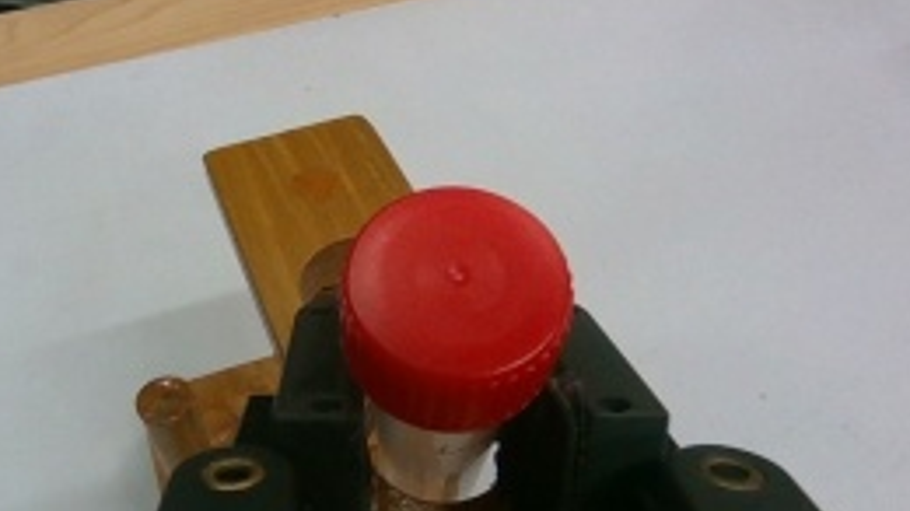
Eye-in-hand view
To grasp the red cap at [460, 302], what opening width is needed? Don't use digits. eighteen millimetres
